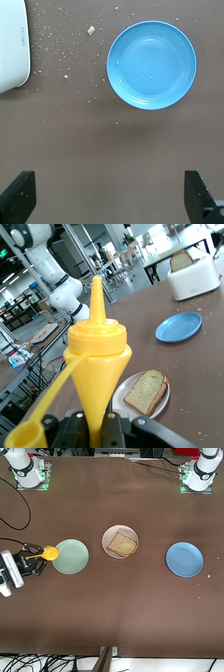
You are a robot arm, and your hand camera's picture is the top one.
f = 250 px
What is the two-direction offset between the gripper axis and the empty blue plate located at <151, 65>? Right 6.5 cm / up 6.1 cm.
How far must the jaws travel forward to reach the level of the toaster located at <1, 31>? 29.7 cm.
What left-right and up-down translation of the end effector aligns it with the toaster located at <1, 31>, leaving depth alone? Left 21.4 cm / up 12.4 cm.
